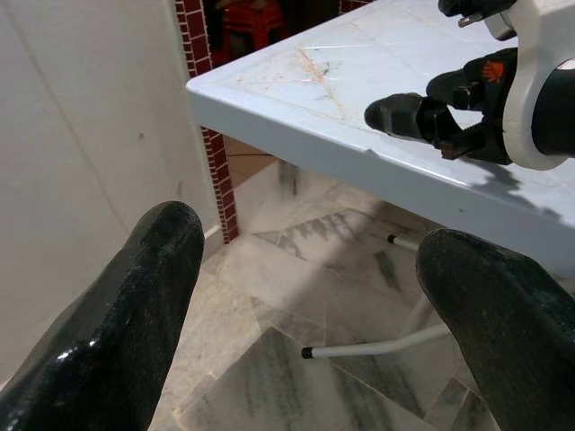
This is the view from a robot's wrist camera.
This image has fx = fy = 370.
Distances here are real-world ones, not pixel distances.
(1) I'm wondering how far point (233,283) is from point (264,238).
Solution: around 196 millimeters
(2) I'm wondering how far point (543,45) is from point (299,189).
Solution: around 1214 millimeters
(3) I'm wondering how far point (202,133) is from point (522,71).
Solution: around 833 millimeters
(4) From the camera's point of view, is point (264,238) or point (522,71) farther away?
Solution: point (264,238)
